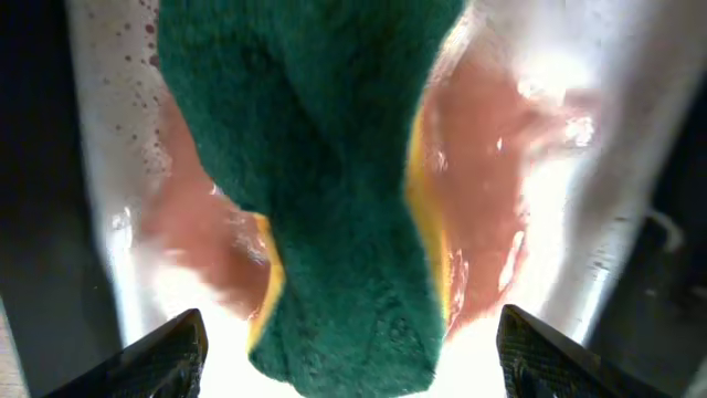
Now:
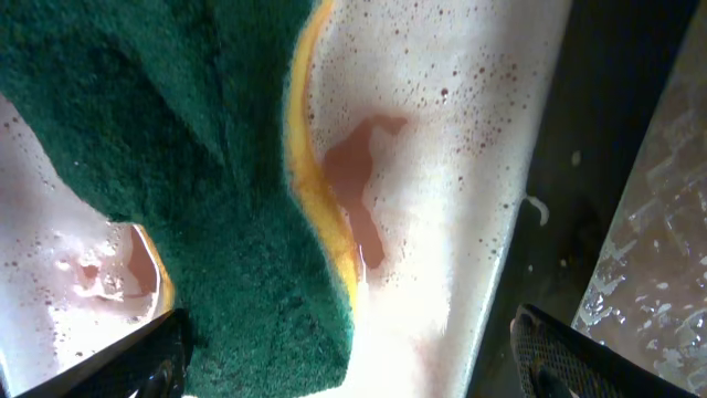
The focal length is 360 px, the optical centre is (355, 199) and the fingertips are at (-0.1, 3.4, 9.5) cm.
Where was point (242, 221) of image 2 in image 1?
[353, 219]
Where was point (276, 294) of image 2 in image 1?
[376, 293]
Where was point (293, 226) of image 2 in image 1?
[401, 231]
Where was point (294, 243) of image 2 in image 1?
[399, 248]
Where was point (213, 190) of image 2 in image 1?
[333, 186]
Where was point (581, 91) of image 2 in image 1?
out of view
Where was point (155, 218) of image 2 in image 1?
[282, 209]
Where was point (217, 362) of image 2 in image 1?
[319, 355]
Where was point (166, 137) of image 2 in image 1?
[297, 133]
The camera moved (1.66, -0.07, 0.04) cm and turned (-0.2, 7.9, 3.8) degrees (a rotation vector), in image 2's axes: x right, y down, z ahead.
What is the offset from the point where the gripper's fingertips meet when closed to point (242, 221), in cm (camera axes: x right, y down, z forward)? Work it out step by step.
Same point in image 1: (353, 219)
Lens distortion: small
Corrected for the turn = (353, 219) rotated by (0.2, -7.9, -3.8) degrees = (304, 220)
Disparity in x = 304 − 242 = 62 px
Pixels from centre = 304 − 355 = -51 px
Depth = (focal length × move right − pixels from centre × move ahead) ÷ disparity = (360 × 1.66 − (-51) × 0.04) ÷ 62 = (597.6 − (-2.04)) ÷ 62 = 599.64 ÷ 62 = 9.7 cm
Right of the camera = (x − centre x) × depth ÷ focal length = (242 − 355) × 9.7 ÷ 360 = -3.0 cm
Down from the camera = (y − centre y) × depth ÷ focal length = (221 − 199) × 9.7 ÷ 360 = 0.6 cm
From the fingertips = (right, down, depth) − fingertips = (-3.0, 0.6, 9.7) − (-0.1, 3.4, 9.5) = (-2.9, -2.8, 0.2) cm
Would closing now pinch that exact spot? no
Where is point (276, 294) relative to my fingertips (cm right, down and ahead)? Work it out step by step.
Same point in image 1: (376, 293)
Lens distortion: small
Corrected for the turn = (376, 293) rotated by (0.2, -7.9, -3.8) degrees = (332, 292)
Disparity in x = 332 − 276 = 56 px
Pixels from centre = 332 − 355 = -23 px
Depth = (focal length × move right − pixels from centre × move ahead) ÷ disparity = (360 × 1.66 − (-23) × 0.04) ÷ 56 = (597.6 − (-0.92)) ÷ 56 = 598.52 ÷ 56 = 10.7 cm
Right of the camera = (x − centre x) × depth ÷ focal length = (276 − 355) × 10.7 ÷ 360 = -2.3 cm
Down from the camera = (y − centre y) × depth ÷ focal length = (294 − 199) × 10.7 ÷ 360 = 2.8 cm
From the fingertips = (right, down, depth) − fingertips = (-2.3, 2.8, 10.7) − (-0.1, 3.4, 9.5) = (-2.2, -0.6, 1.2) cm
Would closing now pinch that exact spot? maybe
